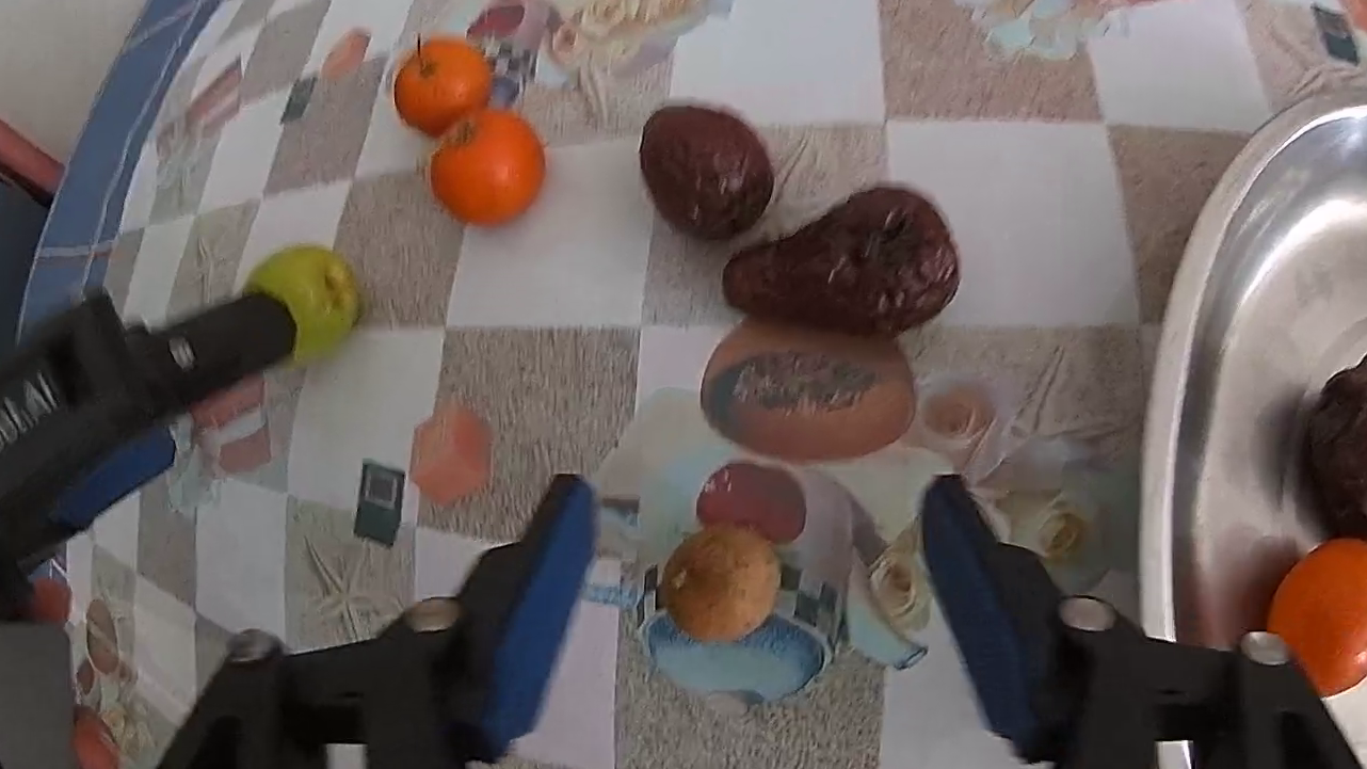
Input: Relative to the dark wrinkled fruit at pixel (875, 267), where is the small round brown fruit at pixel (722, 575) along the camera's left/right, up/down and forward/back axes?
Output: Left by 3.3 centimeters, then down by 6.5 centimeters, then back by 0.9 centimeters.
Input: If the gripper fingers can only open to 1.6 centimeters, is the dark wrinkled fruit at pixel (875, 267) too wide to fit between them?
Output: Yes.
